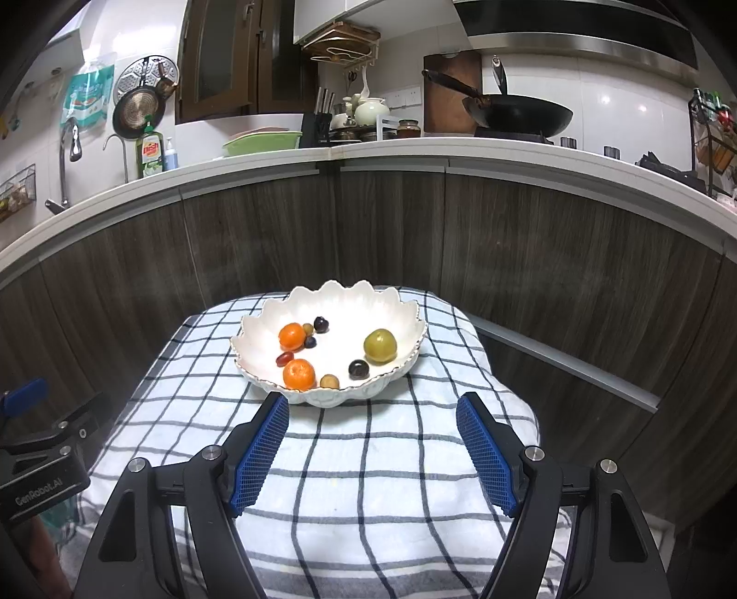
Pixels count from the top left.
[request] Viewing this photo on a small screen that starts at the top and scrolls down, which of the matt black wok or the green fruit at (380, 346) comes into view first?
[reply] the matt black wok
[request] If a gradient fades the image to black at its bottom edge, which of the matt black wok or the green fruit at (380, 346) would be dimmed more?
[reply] the green fruit
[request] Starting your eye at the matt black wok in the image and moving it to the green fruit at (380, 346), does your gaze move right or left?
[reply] left
